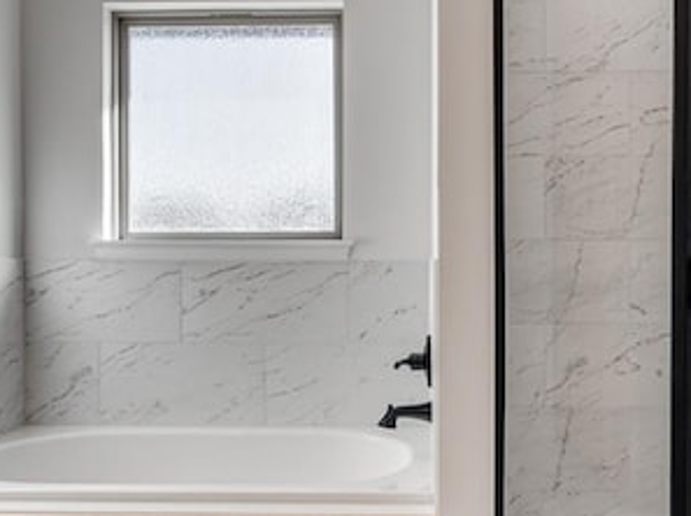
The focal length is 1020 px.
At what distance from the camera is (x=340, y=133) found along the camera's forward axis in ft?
11.5

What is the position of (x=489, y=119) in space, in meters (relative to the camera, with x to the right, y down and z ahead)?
(0.33, -0.31, 2.31)

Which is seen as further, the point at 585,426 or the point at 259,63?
the point at 259,63

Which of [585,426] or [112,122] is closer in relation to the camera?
[585,426]

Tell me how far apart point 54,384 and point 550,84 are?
205 cm

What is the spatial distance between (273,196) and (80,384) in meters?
0.92

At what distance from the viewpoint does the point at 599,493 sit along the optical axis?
2.41 m

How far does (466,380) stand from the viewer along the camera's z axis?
233 cm

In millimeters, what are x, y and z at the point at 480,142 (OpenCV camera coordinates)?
(307, -261, 2308)

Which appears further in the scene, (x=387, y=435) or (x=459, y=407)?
(x=387, y=435)

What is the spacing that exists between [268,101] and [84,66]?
0.63 meters

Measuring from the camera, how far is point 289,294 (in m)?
3.45

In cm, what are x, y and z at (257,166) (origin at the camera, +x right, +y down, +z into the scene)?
(-30, -32, 356)

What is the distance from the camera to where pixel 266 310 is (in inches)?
136

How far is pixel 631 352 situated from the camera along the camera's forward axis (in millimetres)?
2389

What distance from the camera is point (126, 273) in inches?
138

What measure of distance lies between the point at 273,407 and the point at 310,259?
52 cm

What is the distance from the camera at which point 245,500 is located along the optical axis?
8.06 ft

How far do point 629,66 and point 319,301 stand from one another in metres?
1.44

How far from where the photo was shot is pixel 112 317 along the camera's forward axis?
11.5ft

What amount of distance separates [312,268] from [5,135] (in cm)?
110
